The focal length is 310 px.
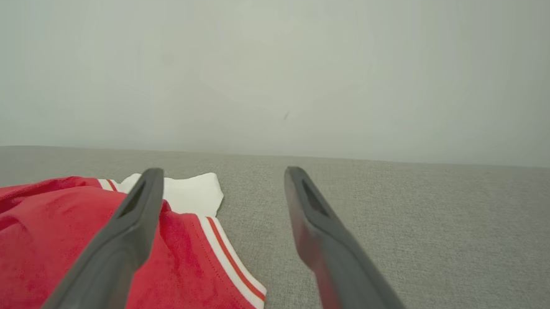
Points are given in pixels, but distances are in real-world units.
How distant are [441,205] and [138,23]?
504 millimetres

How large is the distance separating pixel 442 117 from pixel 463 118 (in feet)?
0.094

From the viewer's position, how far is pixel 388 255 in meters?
0.247

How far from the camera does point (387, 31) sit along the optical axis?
442mm

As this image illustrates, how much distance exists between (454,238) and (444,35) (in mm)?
298

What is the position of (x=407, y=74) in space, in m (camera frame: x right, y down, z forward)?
(0.191, -0.118, 0.467)

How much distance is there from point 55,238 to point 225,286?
0.430 ft

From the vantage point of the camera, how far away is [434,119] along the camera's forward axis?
0.493 metres

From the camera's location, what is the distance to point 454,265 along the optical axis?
240 millimetres

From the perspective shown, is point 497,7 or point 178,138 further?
point 178,138

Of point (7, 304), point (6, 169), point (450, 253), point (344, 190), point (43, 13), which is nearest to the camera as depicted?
point (7, 304)

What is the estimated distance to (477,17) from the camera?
1.372 ft

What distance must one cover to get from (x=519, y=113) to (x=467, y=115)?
0.217 feet

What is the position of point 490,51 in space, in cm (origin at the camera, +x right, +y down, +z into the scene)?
(28.8, -13.9, 43.7)

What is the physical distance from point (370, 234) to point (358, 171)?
114mm

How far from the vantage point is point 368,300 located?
68mm

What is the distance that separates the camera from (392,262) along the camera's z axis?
0.789 feet

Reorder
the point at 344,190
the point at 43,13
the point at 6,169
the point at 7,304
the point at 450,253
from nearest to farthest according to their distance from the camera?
the point at 7,304 → the point at 450,253 → the point at 344,190 → the point at 6,169 → the point at 43,13

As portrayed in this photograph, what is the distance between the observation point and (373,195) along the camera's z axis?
31.8cm

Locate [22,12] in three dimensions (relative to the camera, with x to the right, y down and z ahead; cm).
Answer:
(-48.2, -27.5, 50.3)

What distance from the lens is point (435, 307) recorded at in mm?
210

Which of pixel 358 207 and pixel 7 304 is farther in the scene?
pixel 358 207

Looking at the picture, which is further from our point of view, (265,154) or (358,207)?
(265,154)
